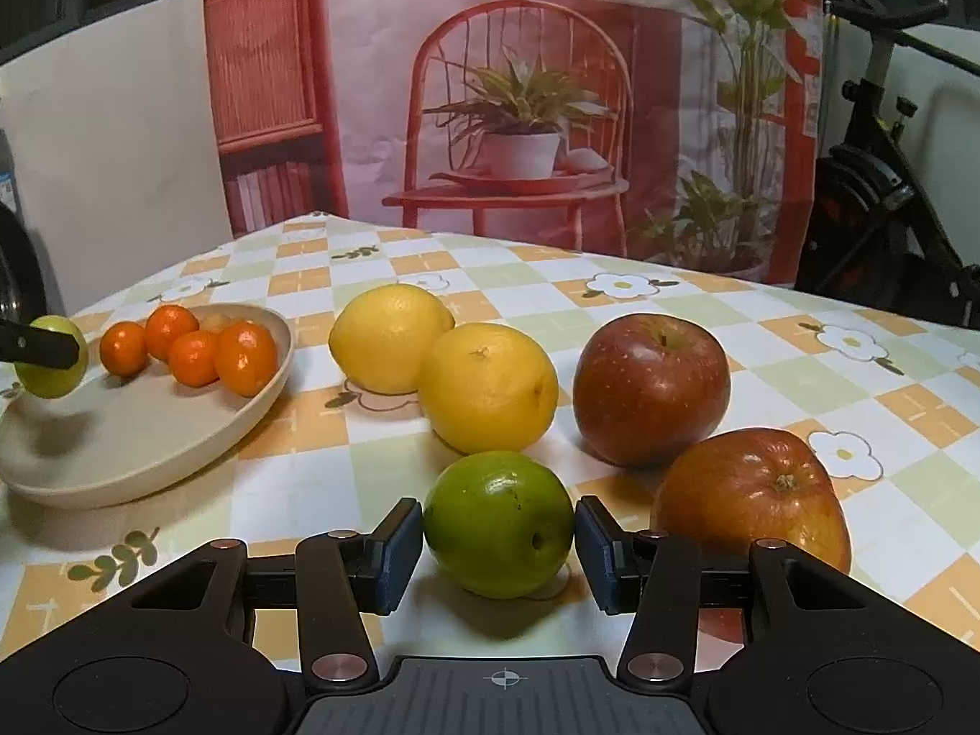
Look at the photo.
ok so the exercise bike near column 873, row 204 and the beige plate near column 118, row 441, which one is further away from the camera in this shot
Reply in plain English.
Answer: The exercise bike is deeper.
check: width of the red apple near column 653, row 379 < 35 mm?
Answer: No.
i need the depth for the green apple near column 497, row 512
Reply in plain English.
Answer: 133 mm, roughly.
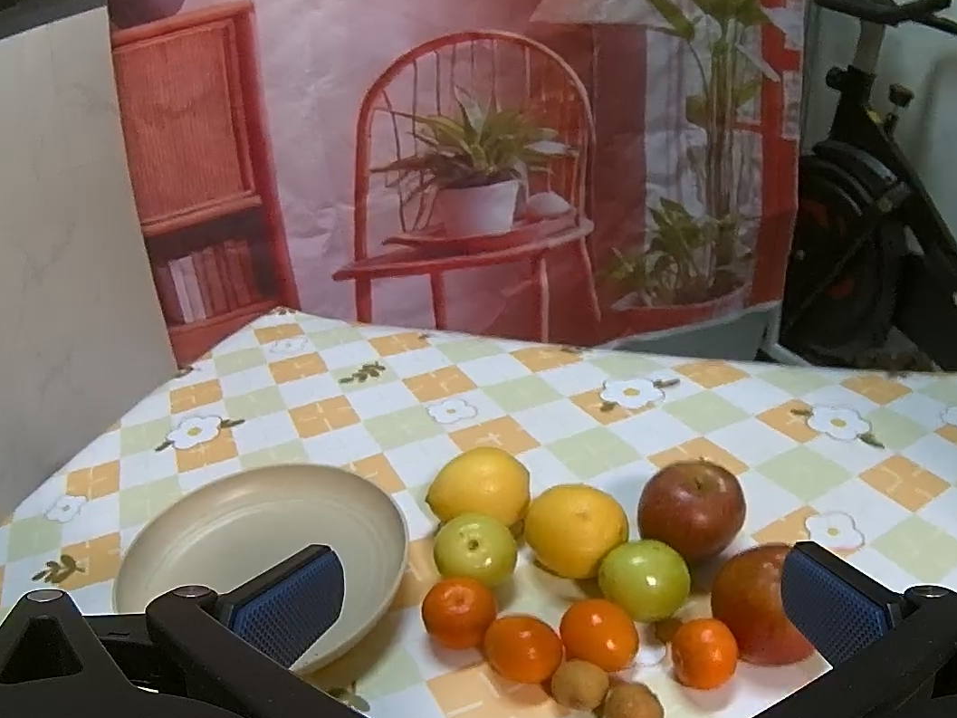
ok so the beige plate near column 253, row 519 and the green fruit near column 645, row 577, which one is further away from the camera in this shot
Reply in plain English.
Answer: The beige plate is deeper.
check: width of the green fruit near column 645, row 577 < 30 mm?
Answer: No.
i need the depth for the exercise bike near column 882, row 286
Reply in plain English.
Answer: 1321 mm, roughly.
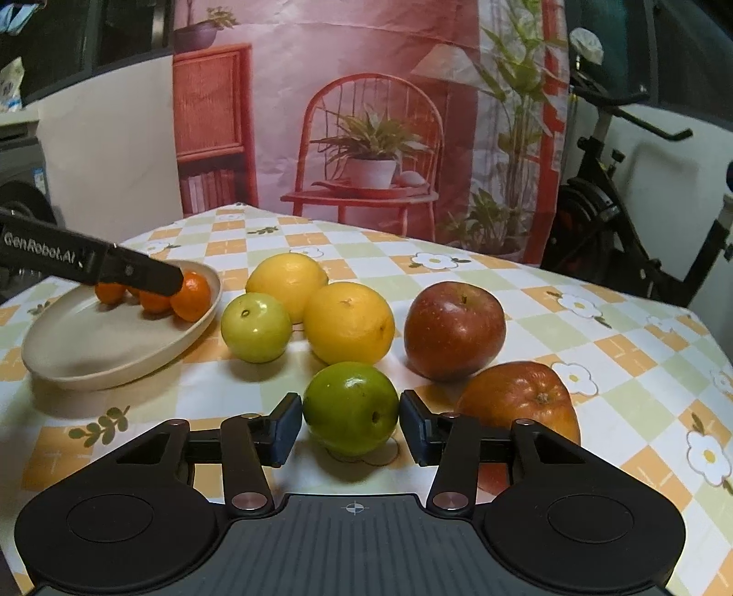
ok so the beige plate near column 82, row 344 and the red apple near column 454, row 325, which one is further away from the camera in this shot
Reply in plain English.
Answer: The beige plate is deeper.
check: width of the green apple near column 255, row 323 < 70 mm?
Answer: Yes.
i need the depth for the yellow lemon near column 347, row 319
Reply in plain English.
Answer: 196 mm, roughly.
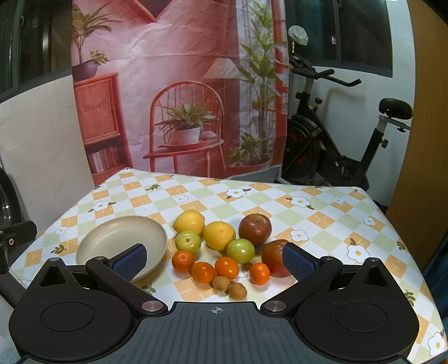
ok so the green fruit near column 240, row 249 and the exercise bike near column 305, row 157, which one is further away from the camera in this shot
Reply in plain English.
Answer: The exercise bike is deeper.
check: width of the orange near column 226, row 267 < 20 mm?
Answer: No.
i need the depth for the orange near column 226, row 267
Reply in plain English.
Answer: 325 mm, roughly.
